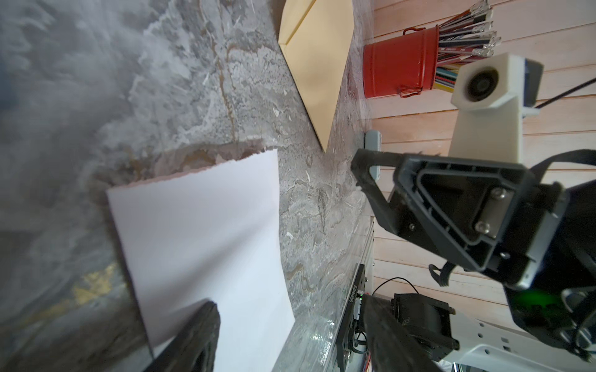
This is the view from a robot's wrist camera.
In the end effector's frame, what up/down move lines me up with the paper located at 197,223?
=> Up 0.037 meters
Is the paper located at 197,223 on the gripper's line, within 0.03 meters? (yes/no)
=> No
